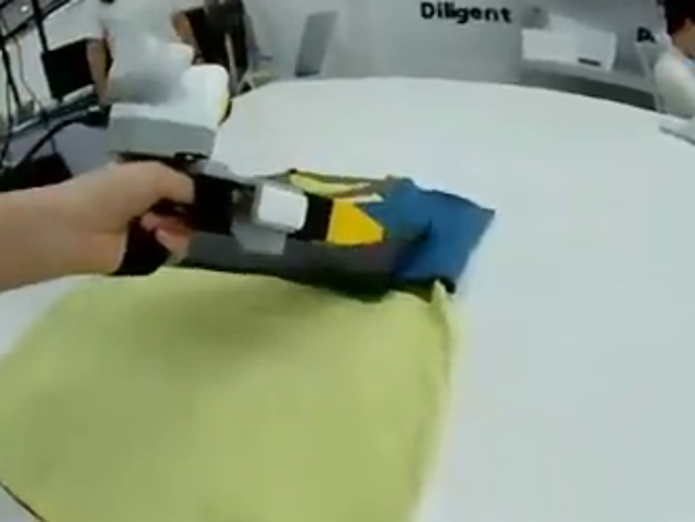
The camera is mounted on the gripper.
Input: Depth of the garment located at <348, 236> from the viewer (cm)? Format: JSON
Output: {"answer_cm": 28.2}
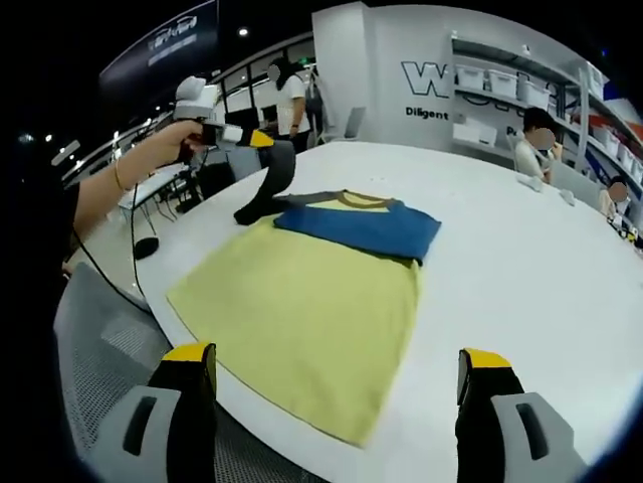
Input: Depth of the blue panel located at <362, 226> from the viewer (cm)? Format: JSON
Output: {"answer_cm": 37.7}
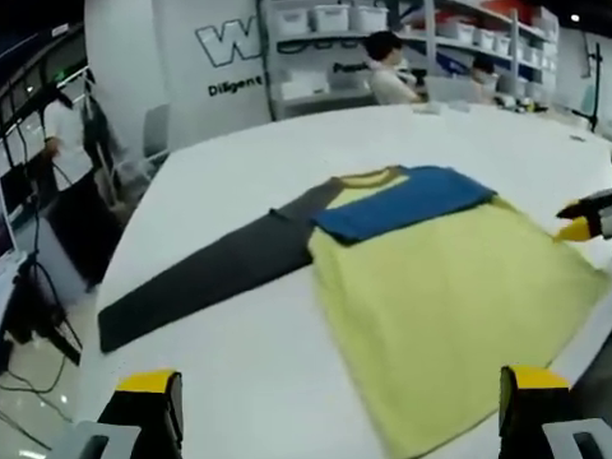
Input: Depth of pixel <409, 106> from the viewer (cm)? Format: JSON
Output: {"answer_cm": 112.1}
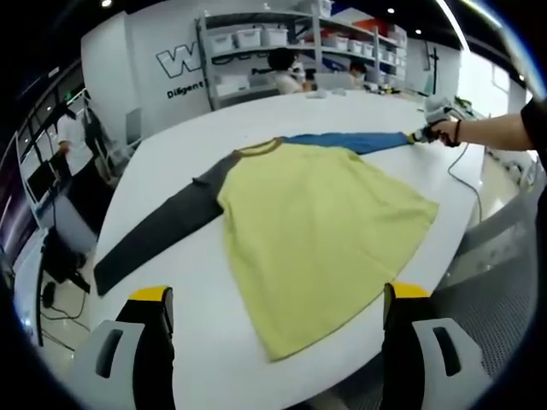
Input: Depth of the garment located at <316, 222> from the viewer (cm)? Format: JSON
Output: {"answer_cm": 26.6}
